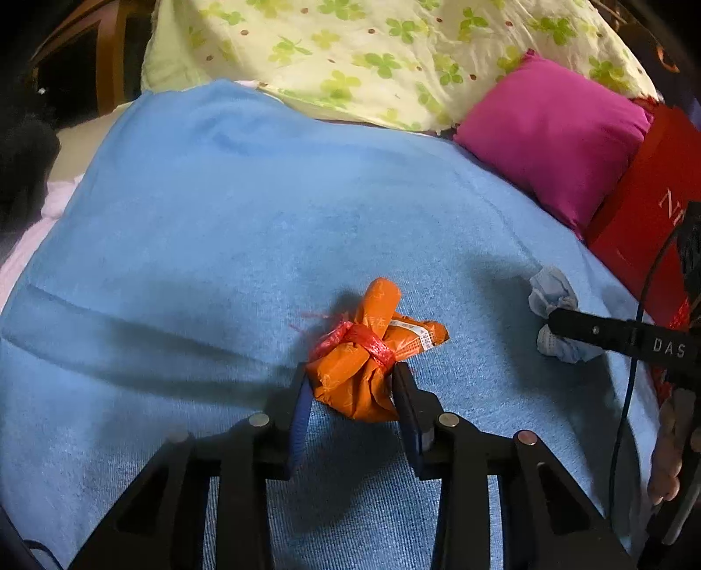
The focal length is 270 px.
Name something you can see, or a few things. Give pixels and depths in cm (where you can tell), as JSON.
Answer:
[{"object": "clover-print quilt", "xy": [373, 52]}, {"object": "blue blanket", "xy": [246, 228], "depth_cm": 18.3}, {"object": "red box", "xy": [648, 228]}, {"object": "magenta pillow", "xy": [557, 148], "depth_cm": 28.7}]

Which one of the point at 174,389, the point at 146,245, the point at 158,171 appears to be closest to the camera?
the point at 174,389

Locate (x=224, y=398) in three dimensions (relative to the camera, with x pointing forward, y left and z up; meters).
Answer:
(0.107, 0.057, -0.044)

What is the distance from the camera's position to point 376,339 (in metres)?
0.12

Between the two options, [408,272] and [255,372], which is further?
[408,272]

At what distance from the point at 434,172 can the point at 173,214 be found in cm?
30.3

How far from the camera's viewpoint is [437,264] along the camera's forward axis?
0.618 feet

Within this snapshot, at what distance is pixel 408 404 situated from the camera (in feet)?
0.28

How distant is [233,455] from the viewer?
6.0cm

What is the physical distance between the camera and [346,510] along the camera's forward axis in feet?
0.28

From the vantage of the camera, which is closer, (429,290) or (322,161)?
(429,290)

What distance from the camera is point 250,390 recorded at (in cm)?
11.3

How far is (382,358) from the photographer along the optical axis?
0.377 ft

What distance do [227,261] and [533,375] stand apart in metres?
0.21

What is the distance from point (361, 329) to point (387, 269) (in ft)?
0.23

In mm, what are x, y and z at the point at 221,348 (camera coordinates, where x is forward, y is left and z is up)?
(122, 64, -24)

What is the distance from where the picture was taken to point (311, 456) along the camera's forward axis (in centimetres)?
10.0

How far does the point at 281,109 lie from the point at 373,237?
1.093 feet
